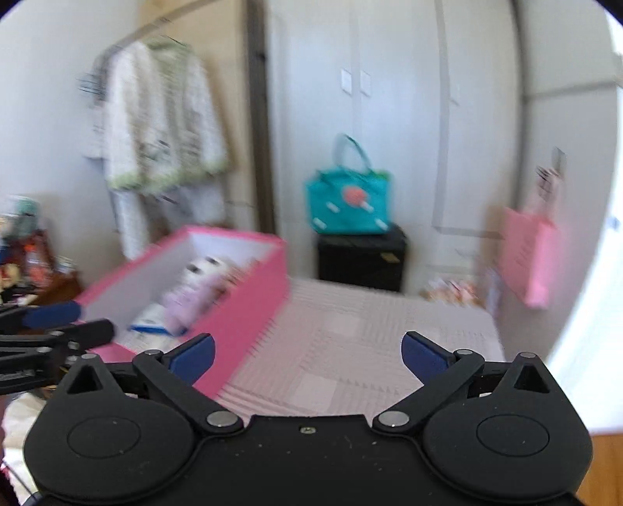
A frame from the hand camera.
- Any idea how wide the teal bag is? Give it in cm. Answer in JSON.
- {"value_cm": 29.4}
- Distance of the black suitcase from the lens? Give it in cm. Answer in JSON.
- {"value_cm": 105.3}
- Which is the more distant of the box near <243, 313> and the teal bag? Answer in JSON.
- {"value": "teal bag"}
